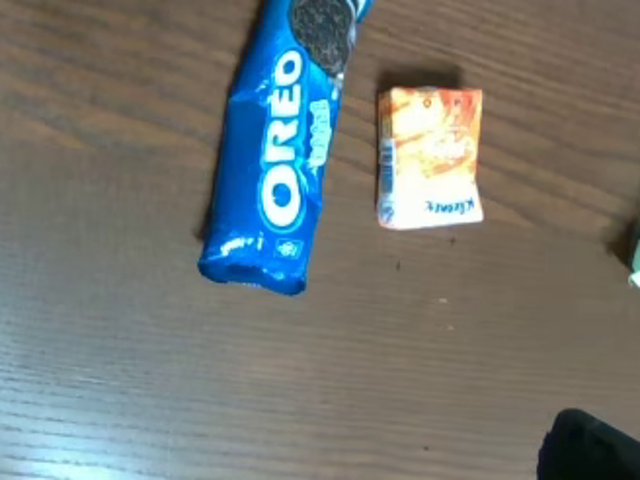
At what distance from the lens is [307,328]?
0.36 metres

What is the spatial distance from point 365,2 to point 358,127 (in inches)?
2.64

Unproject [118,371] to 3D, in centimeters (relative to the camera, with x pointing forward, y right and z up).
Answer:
(31.7, -10.4, -6.8)

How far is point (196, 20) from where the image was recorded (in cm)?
31.2

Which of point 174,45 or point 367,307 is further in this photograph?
point 367,307

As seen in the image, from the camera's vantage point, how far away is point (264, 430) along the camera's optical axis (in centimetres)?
35.4

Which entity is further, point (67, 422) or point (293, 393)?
point (293, 393)

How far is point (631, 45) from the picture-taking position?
1.394 feet

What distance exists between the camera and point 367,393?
1.239 ft

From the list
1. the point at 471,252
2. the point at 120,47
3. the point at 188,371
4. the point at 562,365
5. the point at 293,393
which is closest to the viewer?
the point at 120,47

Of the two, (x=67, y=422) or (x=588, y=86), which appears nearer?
(x=67, y=422)

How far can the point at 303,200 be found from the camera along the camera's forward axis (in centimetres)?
31.5

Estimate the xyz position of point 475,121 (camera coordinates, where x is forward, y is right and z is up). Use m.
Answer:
(0.349, 0.081, 0.063)

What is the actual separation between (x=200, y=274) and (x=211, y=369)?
5.3 centimetres

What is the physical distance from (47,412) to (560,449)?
0.28 m

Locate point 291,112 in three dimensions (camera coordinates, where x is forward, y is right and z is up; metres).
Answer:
(0.306, -0.014, 0.062)

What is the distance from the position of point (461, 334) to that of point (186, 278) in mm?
174

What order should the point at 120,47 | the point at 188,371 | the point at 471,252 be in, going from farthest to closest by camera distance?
the point at 471,252
the point at 188,371
the point at 120,47

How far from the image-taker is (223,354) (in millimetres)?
339

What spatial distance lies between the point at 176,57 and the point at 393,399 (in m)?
0.23

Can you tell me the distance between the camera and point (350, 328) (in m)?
0.37

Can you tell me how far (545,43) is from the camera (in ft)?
1.31

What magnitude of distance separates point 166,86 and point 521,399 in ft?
0.96
